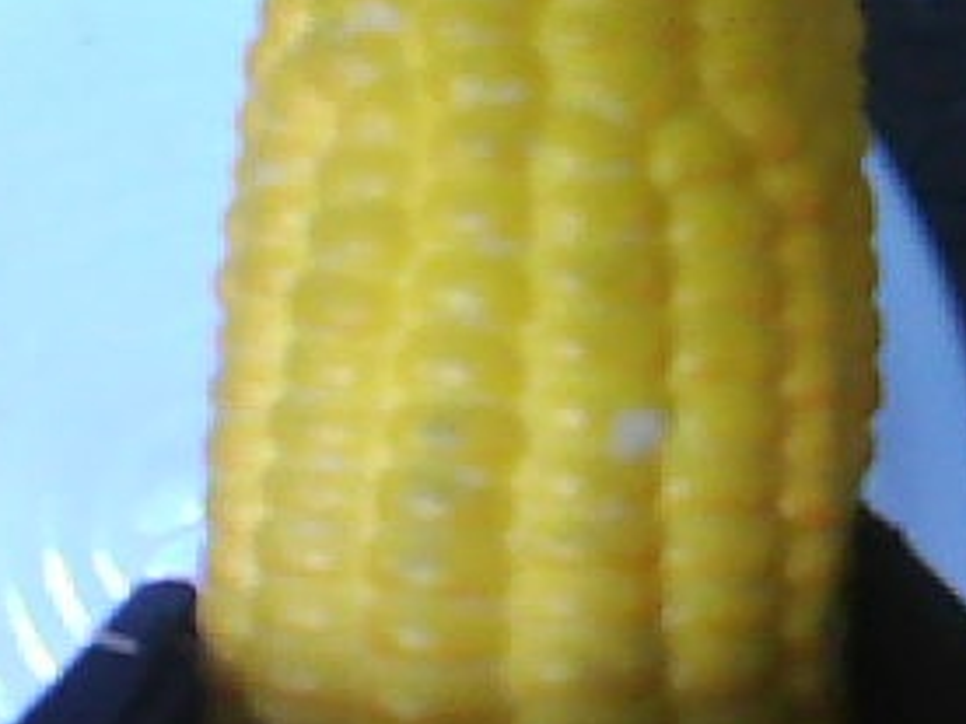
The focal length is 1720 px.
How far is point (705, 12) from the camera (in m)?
0.102
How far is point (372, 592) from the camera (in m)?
0.094
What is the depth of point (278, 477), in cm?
9.9
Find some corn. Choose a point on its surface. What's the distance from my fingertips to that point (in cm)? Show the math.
Where the fingertips would meet: pixel (543, 701), depth ≈ 11.7 cm
Corn: pixel (547, 382), depth ≈ 9.5 cm
Ahead = object depth - fingertip depth = 9.5 - 11.7 = -2.2 cm
Right of the fingertips ≈ 0.0 cm
Down from the fingertips ≈ -2.3 cm
Straight-line distance = √(ahead² + right² + down²) = √((-2.2)² + 0.0² + (-2.3)²) = 3.2 cm
